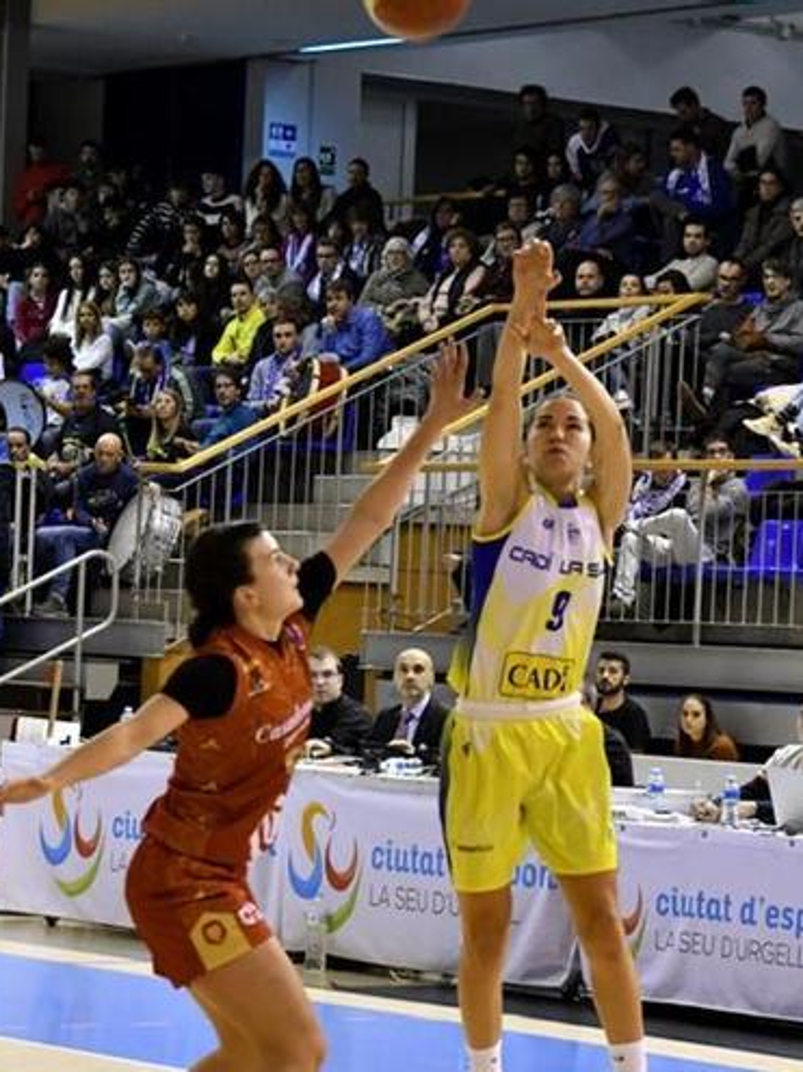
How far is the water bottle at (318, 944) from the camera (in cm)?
1236.7
